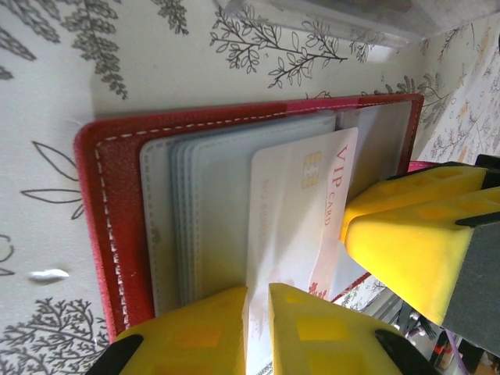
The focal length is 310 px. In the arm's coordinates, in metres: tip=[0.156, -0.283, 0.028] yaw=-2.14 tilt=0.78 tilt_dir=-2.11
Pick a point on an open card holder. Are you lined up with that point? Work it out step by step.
Open card holder: at (118, 203)
Going straight down, the gripper lands at: (250, 293)
Gap right in the picture ≈ -0.030 m
Gap up in the picture ≈ 0.041 m
Picture right, in the arm's axes = (cos(yaw), sin(yaw)) = (cos(-2.14), sin(-2.14)) = (-0.539, -0.842)
Picture up, in the arm's axes = (-sin(yaw), cos(yaw)) = (0.842, -0.539)
Move = gap right × picture right + gap up × picture up = -0.030 × (-0.539, -0.842) + 0.041 × (0.842, -0.539) = (0.051, 0.003) m
Goal = tip + move = (0.156, -0.283) + (0.051, 0.003) = (0.207, -0.280) m
Distance to move = √(0.051² + 0.003²) = 0.051 m
Lined up (within 0.02 m)? 0.051 ≥ 0.02, so no
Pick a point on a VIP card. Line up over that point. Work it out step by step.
VIP card: at (297, 203)
Going straight down, the gripper lands at: (250, 293)
Gap right in the picture ≈ 0.021 m
Gap up in the picture ≈ 0.024 m
Picture right, in the arm's axes = (cos(yaw), sin(yaw)) = (cos(-2.14), sin(-2.14)) = (-0.539, -0.842)
Picture up, in the arm's axes = (-sin(yaw), cos(yaw)) = (0.842, -0.539)
Move = gap right × picture right + gap up × picture up = 0.021 × (-0.539, -0.842) + 0.024 × (0.842, -0.539) = (0.009, -0.031) m
Goal = tip + move = (0.156, -0.283) + (0.009, -0.031) = (0.165, -0.314) m
Distance to move = √(0.009² + (-0.031)²) = 0.032 m
Lined up before the move (within 0.02 m)? 0.032 ≥ 0.02, so no
